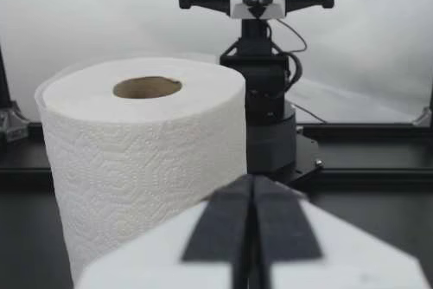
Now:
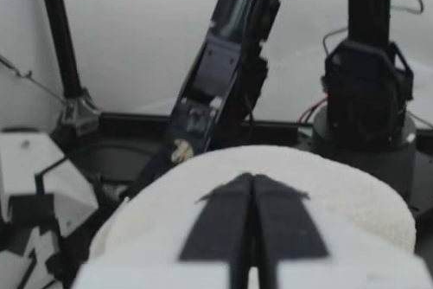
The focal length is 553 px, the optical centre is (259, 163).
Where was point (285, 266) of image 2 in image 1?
on the gripper
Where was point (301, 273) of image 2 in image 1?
on the gripper
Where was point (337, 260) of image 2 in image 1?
on the gripper
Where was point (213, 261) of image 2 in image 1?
on the gripper
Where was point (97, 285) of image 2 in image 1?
on the gripper
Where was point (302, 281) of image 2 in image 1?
on the gripper
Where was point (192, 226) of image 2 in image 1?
on the gripper
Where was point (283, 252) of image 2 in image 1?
on the gripper
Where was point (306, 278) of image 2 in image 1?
on the gripper
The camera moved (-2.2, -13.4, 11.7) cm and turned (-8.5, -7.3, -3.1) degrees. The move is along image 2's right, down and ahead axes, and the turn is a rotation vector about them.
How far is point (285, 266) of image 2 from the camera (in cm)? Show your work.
Same point in image 1: it moves with the camera, so can't triangulate
Estimated depth ≈ 7.0 cm
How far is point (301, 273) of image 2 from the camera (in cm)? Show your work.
Same point in image 1: it moves with the camera, so can't triangulate
Estimated depth ≈ 6.8 cm
